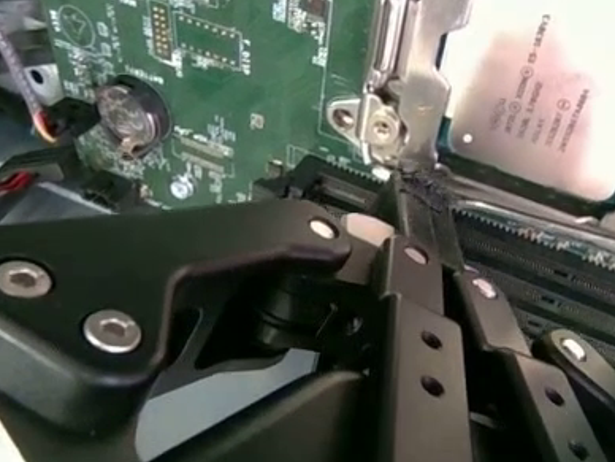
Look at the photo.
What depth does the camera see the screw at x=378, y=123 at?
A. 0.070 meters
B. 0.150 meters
B.

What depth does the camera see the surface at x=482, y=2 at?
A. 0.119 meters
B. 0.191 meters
A.

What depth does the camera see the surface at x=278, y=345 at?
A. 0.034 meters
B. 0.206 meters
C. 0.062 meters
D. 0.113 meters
D.

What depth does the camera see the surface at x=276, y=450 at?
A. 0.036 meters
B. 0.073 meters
B.

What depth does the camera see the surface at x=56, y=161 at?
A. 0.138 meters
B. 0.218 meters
B.

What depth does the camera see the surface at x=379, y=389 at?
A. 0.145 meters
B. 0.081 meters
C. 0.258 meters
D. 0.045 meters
B.

